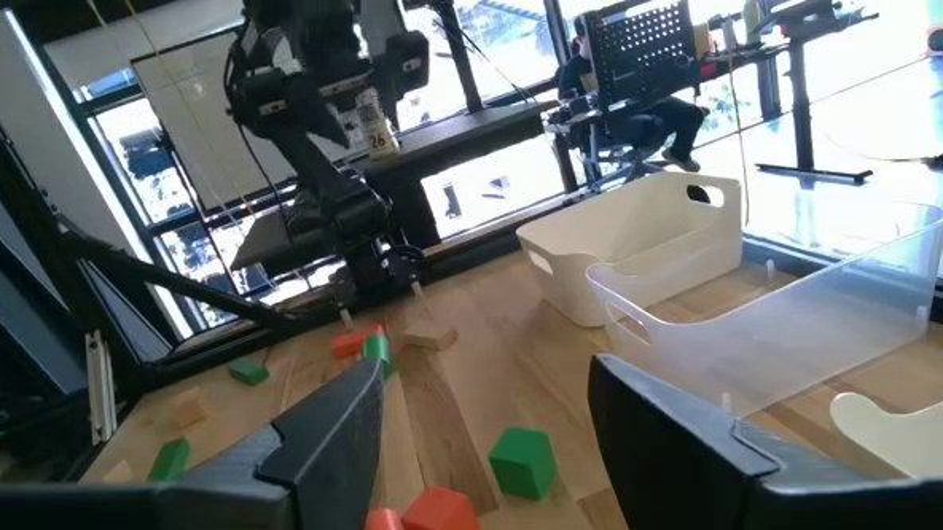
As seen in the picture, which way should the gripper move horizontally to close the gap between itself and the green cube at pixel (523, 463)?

Right.

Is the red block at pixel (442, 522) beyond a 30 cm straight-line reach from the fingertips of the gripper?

No.

